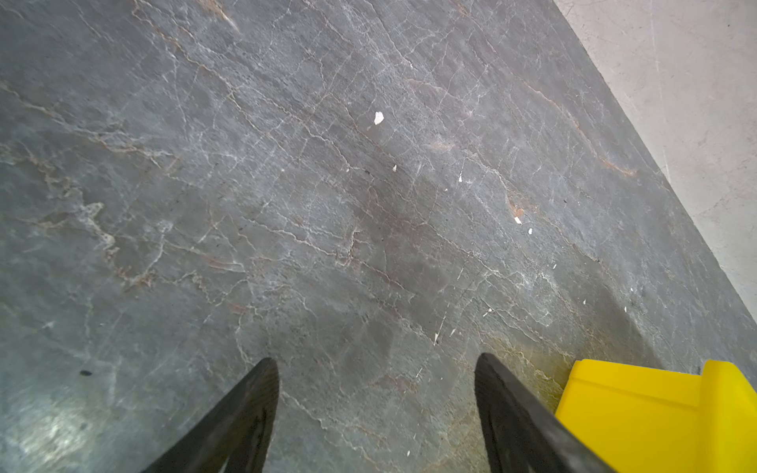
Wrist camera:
1. Shift needed to aim at the bin at (638, 410), excluding any forward motion?
Right: 5.6 inches, then down: 2.4 inches.
2. Advance the TCP 1.6 inches along its approach direction: would it remain short of the bin at (638, 410)? Yes or no?
No.
